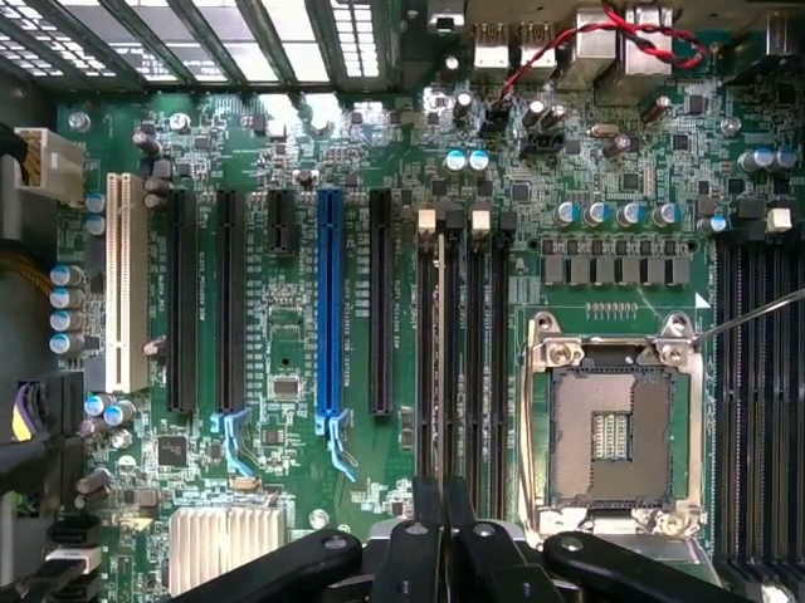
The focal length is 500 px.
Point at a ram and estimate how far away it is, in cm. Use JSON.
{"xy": [442, 377], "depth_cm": 20.4}
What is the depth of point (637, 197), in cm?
20.5
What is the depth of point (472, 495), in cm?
20.3
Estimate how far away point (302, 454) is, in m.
0.206
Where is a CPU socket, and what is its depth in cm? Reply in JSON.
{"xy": [614, 427], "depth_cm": 20.5}
